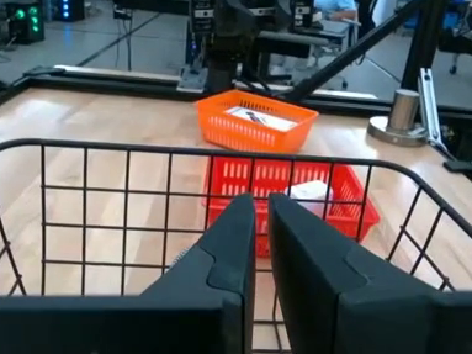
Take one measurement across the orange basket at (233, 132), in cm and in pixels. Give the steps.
True size ~ 15.9 cm
Edge pixels: (197, 109), (305, 138)
Size in pixels = sqrt((305 - 197)**2 + (138 - 109)**2) = 112 px
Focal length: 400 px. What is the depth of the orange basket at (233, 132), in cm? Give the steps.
Distance from the camera = focal length * true size / size in pixels = 400 * 15.9 / 112 = 56.8 cm
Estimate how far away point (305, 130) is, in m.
0.57
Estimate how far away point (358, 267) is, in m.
0.07
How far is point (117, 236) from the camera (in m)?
0.36
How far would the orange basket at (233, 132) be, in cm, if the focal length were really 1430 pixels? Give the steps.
Distance from the camera = focal length * true size / size in pixels = 1430 * 15.9 / 112 = 203.0 cm
